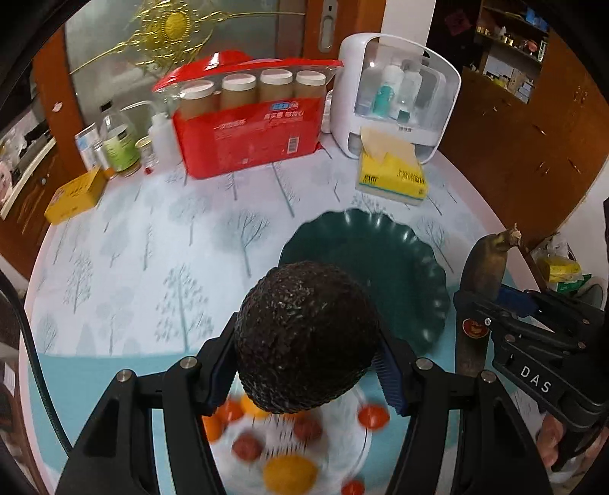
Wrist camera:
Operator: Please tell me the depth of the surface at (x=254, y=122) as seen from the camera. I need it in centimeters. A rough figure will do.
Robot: Maybe 35 centimeters.
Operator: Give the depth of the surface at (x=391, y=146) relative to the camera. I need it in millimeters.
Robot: Its depth is about 388 millimeters.
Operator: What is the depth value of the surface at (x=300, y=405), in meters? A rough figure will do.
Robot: Its depth is about 0.08 meters.
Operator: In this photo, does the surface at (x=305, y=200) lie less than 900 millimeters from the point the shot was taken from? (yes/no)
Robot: yes
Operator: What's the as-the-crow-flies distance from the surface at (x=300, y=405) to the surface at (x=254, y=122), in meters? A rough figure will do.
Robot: It's about 0.40 meters.
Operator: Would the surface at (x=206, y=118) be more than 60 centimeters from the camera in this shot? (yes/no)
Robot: no
